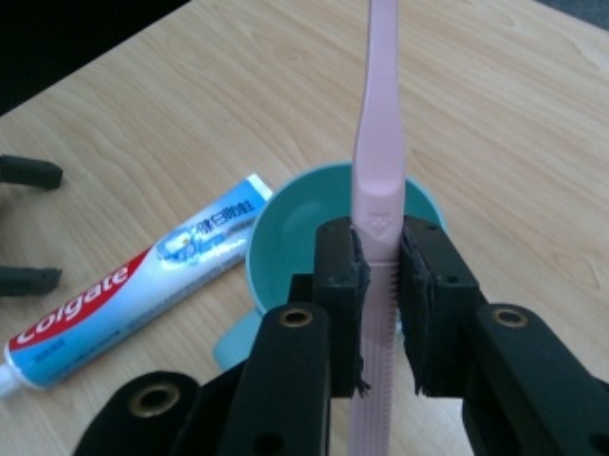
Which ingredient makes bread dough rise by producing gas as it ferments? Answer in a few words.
Yeast
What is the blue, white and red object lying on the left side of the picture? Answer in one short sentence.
It is a tube of Colgate toothpaste.
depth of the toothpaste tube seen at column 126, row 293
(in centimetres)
About 26.8 cm.
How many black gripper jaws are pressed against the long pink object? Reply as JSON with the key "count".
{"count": 2}
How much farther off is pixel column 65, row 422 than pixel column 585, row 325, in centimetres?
About 3.5 cm.
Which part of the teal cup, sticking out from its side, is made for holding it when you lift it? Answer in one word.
Handle
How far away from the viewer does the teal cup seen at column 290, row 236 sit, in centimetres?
About 21.3 cm.
